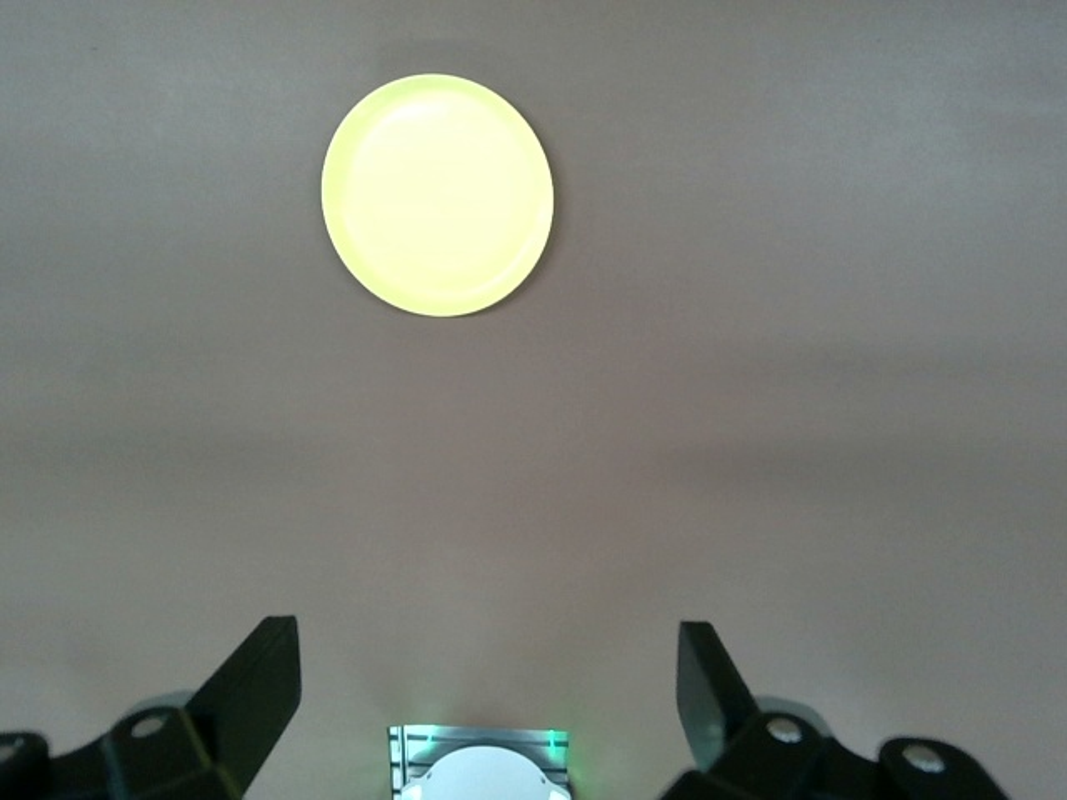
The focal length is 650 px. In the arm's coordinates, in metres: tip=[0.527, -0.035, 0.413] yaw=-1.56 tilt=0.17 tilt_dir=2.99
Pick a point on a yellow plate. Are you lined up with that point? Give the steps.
Yellow plate: at (435, 170)
Spot straight below the gripper: (533, 338)
Offset right in the image ≈ -0.075 m
Offset up in the image ≈ 0.140 m
Image right, in the arm's axes = (cos(yaw), sin(yaw)) = (cos(-1.56), sin(-1.56)) = (0.011, -1.000)
Image up, in the arm's axes = (-sin(yaw), cos(yaw)) = (1.000, 0.011)
Move = offset right × image right + offset up × image up = -0.075 × (0.011, -1.000) + 0.140 × (1.000, 0.011) = (0.139, 0.077) m
Goal = tip + move = (0.527, -0.035) + (0.139, 0.077) = (0.666, 0.042) m
Length of the move = √(0.139² + 0.077²) = 0.159 m
Lined up (within 0.02 m)? 0.159 ≥ 0.02, so no
